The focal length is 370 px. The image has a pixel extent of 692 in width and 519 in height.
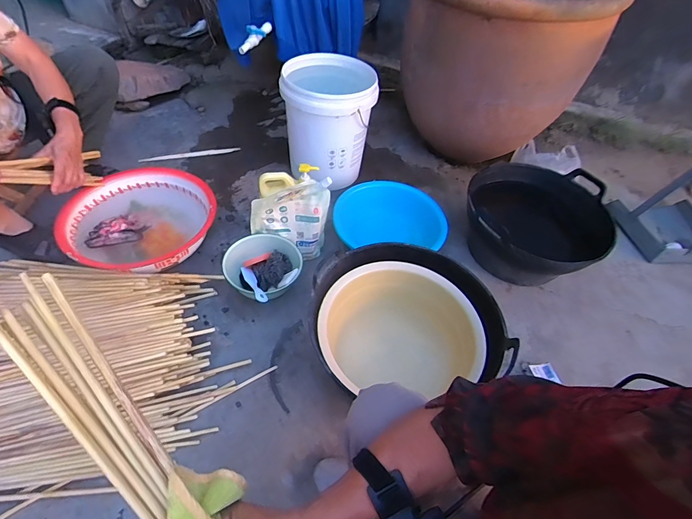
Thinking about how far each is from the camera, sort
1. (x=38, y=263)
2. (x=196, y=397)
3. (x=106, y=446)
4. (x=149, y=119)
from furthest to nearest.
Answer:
(x=149, y=119)
(x=38, y=263)
(x=196, y=397)
(x=106, y=446)

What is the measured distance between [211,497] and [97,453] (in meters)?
0.108

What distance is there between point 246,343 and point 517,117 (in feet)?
3.254

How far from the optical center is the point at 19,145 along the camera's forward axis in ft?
3.119

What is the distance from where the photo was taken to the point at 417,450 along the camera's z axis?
0.359 metres

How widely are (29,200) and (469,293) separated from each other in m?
1.257

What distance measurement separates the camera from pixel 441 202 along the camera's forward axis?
122.4 cm

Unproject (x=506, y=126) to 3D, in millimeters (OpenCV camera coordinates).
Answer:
(492, -408, 1124)

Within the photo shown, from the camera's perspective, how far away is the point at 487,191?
1.057 metres

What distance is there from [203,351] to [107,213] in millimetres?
531

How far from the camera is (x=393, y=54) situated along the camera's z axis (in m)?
1.694

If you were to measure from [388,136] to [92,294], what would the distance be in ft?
3.577

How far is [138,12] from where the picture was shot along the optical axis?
64.30 inches

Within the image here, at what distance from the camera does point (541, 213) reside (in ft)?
3.334

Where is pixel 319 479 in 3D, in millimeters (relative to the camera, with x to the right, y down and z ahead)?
(-52, 424, 708)

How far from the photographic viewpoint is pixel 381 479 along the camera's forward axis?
13.81 inches

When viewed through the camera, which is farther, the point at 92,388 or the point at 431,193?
the point at 431,193

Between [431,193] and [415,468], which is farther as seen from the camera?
[431,193]

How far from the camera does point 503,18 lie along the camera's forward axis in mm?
891

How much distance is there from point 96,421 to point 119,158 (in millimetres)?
1218

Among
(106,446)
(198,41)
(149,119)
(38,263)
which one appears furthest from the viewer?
(198,41)

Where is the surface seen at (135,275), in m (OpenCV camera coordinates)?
(-0.516, 0.040, 0.901)

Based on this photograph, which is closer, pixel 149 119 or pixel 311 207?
pixel 311 207
